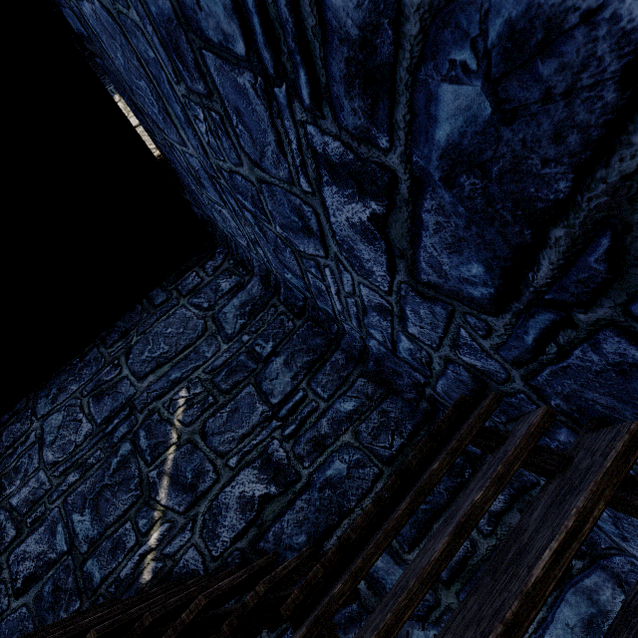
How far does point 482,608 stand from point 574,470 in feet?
2.10

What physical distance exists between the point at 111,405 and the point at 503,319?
5180 millimetres

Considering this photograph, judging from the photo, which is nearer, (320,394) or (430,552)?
(430,552)

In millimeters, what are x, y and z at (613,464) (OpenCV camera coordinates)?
(1038, 511, 1124)

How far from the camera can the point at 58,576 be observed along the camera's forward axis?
3760 mm

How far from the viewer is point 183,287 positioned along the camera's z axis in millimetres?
5430

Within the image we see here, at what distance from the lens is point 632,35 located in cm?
62

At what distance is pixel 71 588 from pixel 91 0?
18.9 feet

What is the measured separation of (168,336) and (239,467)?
2353 millimetres

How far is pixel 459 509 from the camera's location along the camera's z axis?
1.54m

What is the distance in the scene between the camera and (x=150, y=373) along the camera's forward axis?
15.7 feet

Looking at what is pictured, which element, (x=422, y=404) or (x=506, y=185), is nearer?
(x=506, y=185)

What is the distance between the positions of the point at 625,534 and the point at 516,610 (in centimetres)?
215

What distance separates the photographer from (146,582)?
3557mm

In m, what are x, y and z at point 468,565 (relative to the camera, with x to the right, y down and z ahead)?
(1.45, 2.39, 3.09)

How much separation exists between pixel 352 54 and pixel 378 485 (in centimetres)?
373

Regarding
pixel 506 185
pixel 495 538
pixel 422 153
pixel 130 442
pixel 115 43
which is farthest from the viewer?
pixel 130 442

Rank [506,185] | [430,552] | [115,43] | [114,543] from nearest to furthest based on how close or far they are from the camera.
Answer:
[506,185] < [430,552] < [115,43] < [114,543]

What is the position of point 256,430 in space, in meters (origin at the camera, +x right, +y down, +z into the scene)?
(-0.80, 1.43, 4.09)

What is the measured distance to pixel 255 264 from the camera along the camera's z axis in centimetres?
496

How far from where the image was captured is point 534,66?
77cm

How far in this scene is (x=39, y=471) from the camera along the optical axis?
4.42 metres
